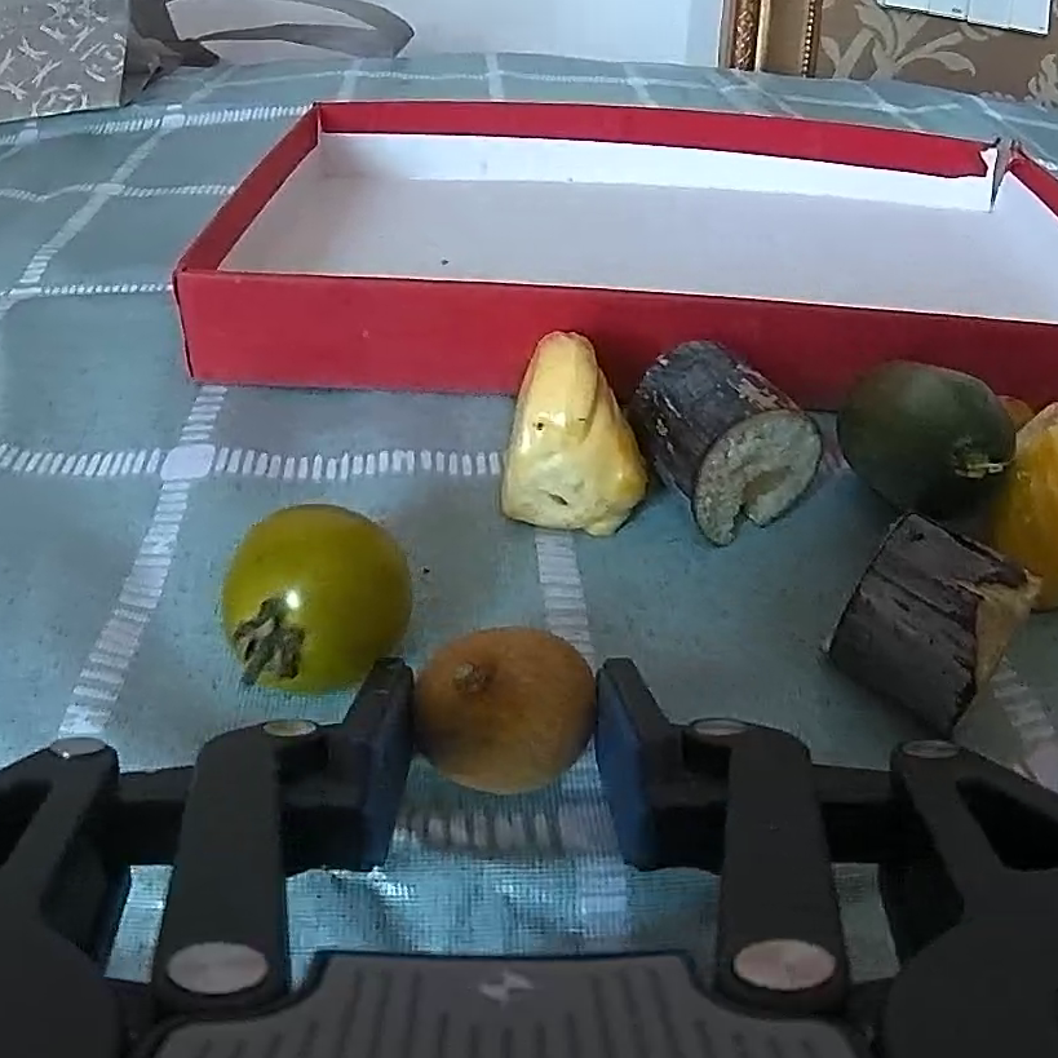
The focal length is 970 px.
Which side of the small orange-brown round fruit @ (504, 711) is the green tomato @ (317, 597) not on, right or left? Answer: right
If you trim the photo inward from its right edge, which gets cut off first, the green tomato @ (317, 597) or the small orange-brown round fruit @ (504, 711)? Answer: the small orange-brown round fruit
